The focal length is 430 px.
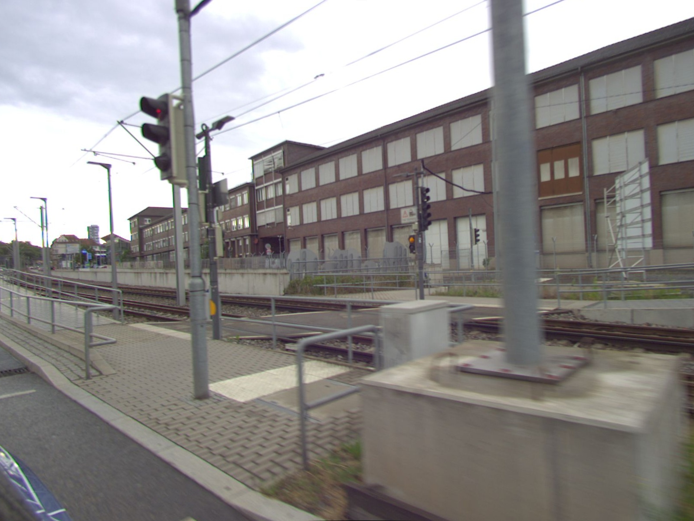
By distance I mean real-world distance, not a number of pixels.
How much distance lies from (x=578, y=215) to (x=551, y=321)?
26.2 meters

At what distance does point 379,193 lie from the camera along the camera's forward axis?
47.5 meters

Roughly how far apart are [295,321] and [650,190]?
12253 mm

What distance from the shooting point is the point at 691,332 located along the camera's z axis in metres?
8.25

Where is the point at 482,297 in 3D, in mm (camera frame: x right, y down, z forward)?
(4562, 1215, 14384)

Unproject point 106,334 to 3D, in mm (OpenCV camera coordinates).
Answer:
(-5450, 1618, 10058)

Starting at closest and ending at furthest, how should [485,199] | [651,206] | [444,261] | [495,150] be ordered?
1. [495,150]
2. [651,206]
3. [485,199]
4. [444,261]

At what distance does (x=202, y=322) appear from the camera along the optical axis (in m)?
11.8

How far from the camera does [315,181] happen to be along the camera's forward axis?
56.0m

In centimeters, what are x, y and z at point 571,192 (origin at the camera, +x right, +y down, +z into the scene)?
(1713, -505, 3229)

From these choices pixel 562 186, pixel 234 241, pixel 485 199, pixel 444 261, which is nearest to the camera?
pixel 562 186

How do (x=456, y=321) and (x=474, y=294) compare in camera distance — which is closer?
(x=456, y=321)

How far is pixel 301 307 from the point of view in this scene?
14483 mm

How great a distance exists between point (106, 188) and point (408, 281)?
14.7 m

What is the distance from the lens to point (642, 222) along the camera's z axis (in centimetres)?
1477

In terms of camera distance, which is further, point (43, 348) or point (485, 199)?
point (485, 199)

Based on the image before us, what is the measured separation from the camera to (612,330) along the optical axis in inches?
326

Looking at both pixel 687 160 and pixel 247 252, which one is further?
pixel 247 252

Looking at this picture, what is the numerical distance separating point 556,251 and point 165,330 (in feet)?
103

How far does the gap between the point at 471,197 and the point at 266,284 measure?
24.1 metres

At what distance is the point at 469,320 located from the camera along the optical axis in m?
10.3

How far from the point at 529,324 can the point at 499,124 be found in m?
7.90

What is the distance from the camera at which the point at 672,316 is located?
957 centimetres
